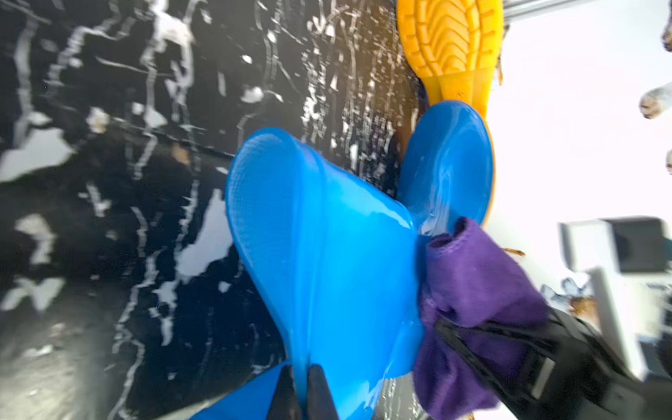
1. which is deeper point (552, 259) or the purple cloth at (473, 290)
It's point (552, 259).
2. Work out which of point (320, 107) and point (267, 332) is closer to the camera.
Looks like point (267, 332).
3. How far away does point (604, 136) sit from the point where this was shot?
Around 24.9in.
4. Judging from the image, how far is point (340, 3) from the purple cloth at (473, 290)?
About 8.6in.
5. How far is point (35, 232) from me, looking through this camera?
Roughly 3.6in.
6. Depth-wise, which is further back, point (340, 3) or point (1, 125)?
Point (340, 3).
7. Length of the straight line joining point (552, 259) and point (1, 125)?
About 30.5in.
